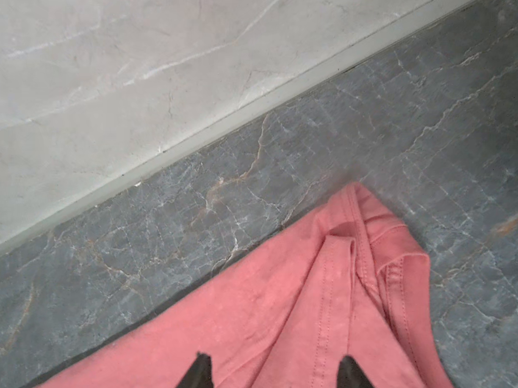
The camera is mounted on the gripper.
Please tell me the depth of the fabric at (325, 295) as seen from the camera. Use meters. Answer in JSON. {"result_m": 0.209}
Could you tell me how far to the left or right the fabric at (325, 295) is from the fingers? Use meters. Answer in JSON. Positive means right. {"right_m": 0.038}
